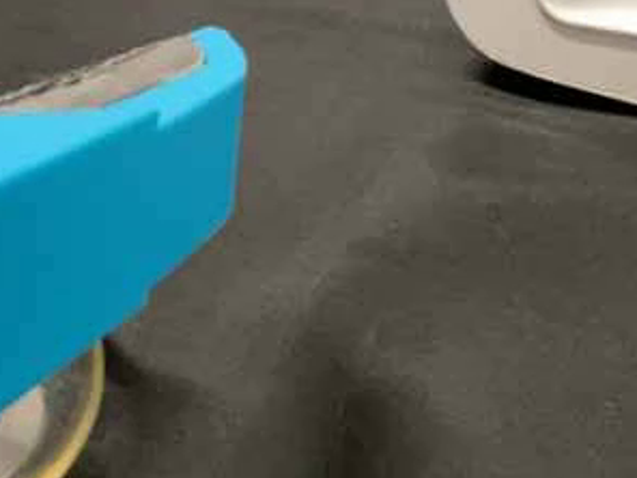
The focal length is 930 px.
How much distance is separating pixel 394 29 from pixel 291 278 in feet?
0.44

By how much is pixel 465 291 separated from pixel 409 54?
0.374 feet

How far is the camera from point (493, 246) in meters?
0.27

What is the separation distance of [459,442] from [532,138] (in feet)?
0.38

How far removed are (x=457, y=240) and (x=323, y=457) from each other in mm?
80

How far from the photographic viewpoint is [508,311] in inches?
9.83

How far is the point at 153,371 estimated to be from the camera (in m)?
0.23

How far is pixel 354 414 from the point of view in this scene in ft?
0.74

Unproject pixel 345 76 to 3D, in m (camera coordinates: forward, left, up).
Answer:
(0.327, -0.009, 0.057)

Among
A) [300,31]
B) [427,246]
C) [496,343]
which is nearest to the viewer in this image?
[496,343]

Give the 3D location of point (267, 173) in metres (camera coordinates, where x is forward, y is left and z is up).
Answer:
(0.290, 0.016, 0.020)

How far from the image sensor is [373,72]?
1.080 feet

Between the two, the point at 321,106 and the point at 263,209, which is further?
the point at 321,106

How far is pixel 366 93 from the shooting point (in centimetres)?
32.0

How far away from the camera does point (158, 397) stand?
0.749 feet

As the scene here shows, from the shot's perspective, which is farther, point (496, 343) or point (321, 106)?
point (321, 106)

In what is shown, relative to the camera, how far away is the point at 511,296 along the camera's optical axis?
0.832ft

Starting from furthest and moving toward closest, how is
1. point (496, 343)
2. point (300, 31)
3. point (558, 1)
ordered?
point (300, 31), point (558, 1), point (496, 343)

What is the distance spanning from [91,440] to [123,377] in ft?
0.06

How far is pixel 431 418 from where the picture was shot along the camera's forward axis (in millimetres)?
226

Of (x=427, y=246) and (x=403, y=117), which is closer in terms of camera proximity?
(x=427, y=246)

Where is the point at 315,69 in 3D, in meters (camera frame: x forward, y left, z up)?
(0.331, 0.001, 0.060)

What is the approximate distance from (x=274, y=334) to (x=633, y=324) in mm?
88
